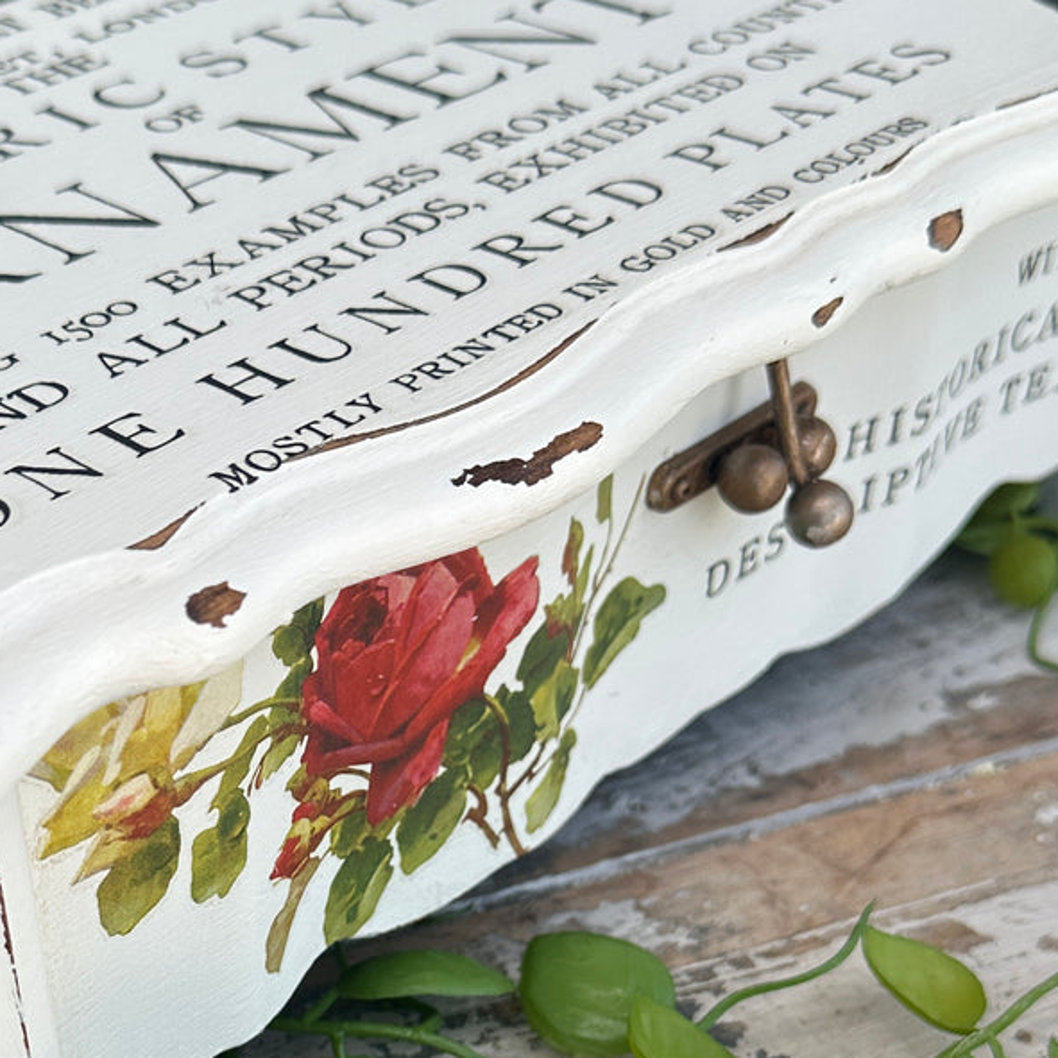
The distance between the lens and the brass latch is 41 centimetres.
Of the surface at (477, 817) and the surface at (108, 493), the one sitting further away is the surface at (477, 817).
The photo places the surface at (1023, 743) at a depth of 47 centimetres.
Relative to the camera, the surface at (430, 989) sits at a depth of 40 centimetres.
Between the surface at (430, 989) and the brass latch at pixel (765, 464), the distance is 9 centimetres.
